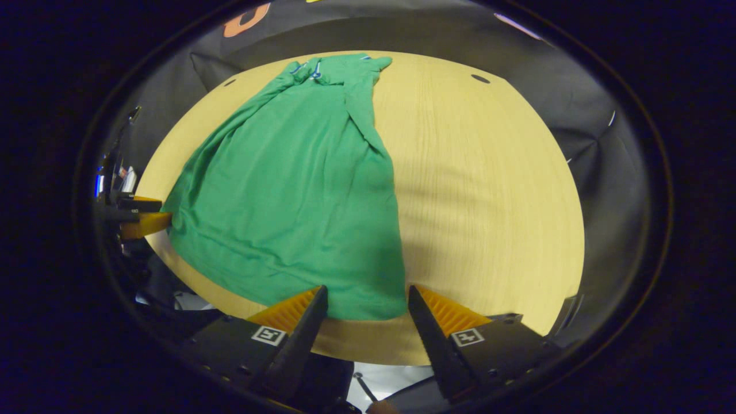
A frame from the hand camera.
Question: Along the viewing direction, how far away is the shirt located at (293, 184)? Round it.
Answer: Depth: 17 centimetres.

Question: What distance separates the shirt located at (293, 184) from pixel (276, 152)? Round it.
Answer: roughly 6 centimetres

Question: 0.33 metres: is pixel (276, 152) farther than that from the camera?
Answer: no

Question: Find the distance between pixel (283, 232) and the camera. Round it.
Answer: It's about 15 centimetres away.

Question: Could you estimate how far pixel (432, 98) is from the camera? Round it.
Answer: 23 centimetres.

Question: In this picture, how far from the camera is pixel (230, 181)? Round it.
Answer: That's 17 centimetres.

